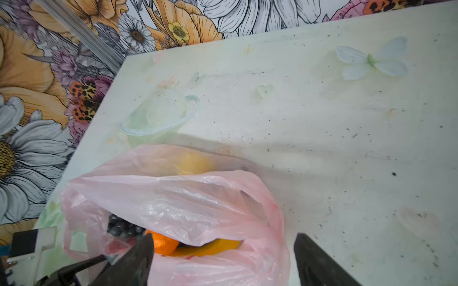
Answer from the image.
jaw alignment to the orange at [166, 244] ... 7.9 centimeters to the left, 12.1 centimeters down
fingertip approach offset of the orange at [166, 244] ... 8.4 centimeters
